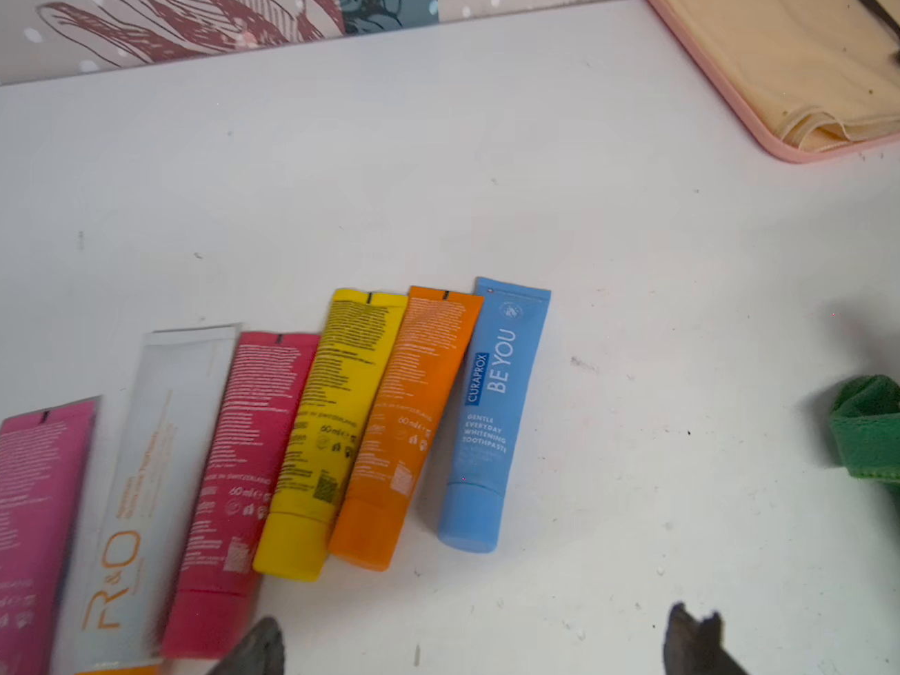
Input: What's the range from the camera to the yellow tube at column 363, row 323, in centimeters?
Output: Looks like 26.4 centimeters.
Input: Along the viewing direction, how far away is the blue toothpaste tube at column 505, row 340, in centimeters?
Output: It's about 26.1 centimeters away.
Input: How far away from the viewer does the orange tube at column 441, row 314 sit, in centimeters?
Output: 26.7 centimeters.
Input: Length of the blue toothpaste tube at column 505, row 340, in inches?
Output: It's 5.9 inches long.
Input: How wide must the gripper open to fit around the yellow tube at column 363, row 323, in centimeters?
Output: Maybe 3.2 centimeters.
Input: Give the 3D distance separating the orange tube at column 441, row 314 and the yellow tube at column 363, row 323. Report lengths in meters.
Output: About 0.045 meters apart.
